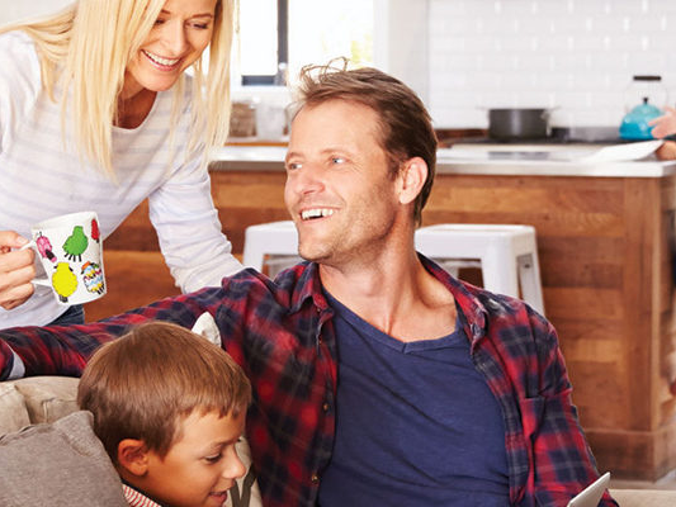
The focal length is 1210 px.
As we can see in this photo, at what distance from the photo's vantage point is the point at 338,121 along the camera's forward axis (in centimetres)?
211

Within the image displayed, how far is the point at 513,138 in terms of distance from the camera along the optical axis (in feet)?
22.0

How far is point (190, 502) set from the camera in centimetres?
152

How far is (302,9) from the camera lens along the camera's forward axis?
7.48 metres

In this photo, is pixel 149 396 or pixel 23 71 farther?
pixel 23 71

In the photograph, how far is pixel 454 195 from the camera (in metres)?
4.24

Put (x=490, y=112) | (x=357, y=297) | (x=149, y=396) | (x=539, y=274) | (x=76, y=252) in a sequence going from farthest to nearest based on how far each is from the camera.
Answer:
1. (x=490, y=112)
2. (x=539, y=274)
3. (x=357, y=297)
4. (x=76, y=252)
5. (x=149, y=396)

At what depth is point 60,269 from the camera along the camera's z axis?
174 centimetres

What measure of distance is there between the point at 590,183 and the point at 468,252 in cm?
63

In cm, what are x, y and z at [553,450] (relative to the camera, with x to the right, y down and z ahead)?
(36, 33, 203)

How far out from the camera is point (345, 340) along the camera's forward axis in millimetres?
2055

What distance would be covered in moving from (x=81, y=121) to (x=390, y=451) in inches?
29.1

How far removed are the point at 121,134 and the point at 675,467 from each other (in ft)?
9.61

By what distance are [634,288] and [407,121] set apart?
7.02 ft

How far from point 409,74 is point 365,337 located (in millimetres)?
5085

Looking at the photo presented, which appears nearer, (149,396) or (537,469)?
(149,396)

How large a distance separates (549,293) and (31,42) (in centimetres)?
258

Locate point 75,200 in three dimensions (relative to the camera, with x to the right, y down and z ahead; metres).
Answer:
(-0.45, -0.09, 2.10)

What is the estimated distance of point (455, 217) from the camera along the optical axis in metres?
4.25

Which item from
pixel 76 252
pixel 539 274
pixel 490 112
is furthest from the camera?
pixel 490 112

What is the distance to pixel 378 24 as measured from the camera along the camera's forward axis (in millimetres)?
6729

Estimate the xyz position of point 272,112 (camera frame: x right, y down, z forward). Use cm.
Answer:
(-37, -79, 675)

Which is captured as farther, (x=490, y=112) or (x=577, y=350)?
(x=490, y=112)
